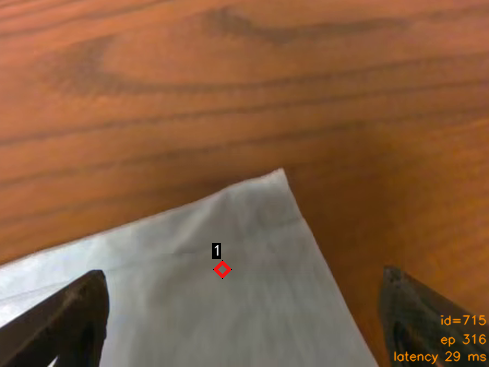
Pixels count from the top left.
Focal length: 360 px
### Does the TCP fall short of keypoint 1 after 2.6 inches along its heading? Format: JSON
{"result": false}

